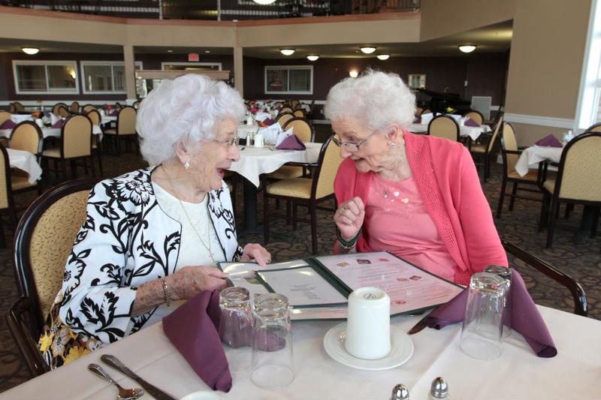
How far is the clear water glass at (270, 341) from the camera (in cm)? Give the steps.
Edge pixels: (273, 293), (272, 389)
True size: about 17.2 cm
Apparent size = sqrt((273 - 272)^2 + (389 - 293)^2) = 96 px
Focal length: about 440 px
Distance from the camera = focal length * true size / apparent size = 440 * 17.2 / 96 = 78.8 cm
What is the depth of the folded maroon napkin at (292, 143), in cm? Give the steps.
Edge pixels: (275, 147), (305, 148)
True size: about 27.9 cm
Apparent size = sqrt((305 - 275)^2 + (148 - 147)^2) = 30 px
Distance from the camera = focal length * true size / apparent size = 440 * 27.9 / 30 = 409.2 cm
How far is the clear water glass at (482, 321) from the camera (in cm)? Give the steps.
Edge pixels: (486, 272), (478, 359)
True size: about 17.4 cm
Apparent size = sqrt((486 - 478)^2 + (359 - 272)^2) = 87 px
Distance from the camera = focal length * true size / apparent size = 440 * 17.4 / 87 = 88.0 cm
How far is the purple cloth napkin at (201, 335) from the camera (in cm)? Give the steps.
Edge pixels: (208, 290), (224, 392)
True size: about 19.6 cm
Apparent size = sqrt((224 - 208)^2 + (392 - 290)^2) = 103 px
Distance from the camera = focal length * true size / apparent size = 440 * 19.6 / 103 = 83.7 cm
